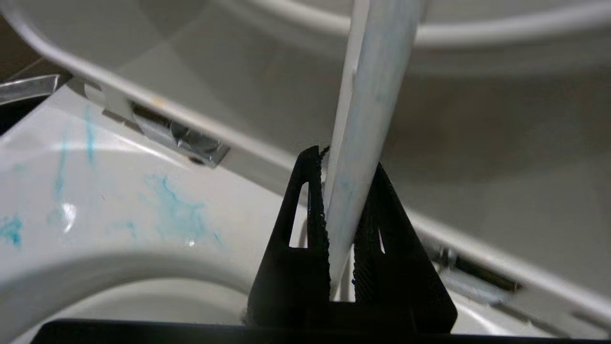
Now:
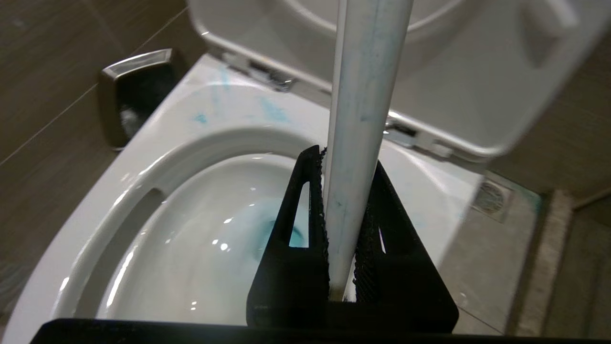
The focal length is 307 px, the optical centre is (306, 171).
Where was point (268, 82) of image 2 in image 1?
[176, 145]
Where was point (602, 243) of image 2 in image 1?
out of view
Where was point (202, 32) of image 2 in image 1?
[33, 44]
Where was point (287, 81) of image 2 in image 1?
[211, 146]
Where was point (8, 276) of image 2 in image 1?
out of view
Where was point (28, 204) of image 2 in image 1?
out of view
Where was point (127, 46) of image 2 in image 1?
out of view
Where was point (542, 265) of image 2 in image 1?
out of view
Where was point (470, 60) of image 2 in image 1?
out of view
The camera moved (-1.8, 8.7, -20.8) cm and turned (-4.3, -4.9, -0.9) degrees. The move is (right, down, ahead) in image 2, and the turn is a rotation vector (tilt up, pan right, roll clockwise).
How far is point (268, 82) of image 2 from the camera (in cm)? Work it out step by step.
Match in image 1: (176, 145)
Lens distortion: small
Corrected for the turn = (176, 145) rotated by (4.3, 4.9, 0.9) degrees = (206, 121)
Disparity in x = 206 - 268 = -62 px
Pixels from centre = 206 - 306 = -100 px
Depth = (focal length · move right - pixels from centre · move ahead) / disparity = (307 · (-1.8) - (-100) · (-20.8)) / (-62) = (-552.6 - 2080) / (-62) = -2632.6 / (-62) = 42.5 cm
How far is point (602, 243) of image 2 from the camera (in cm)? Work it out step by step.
Match in image 1: out of view, so can't triangulate
Estimated depth ≈ 69.8 cm
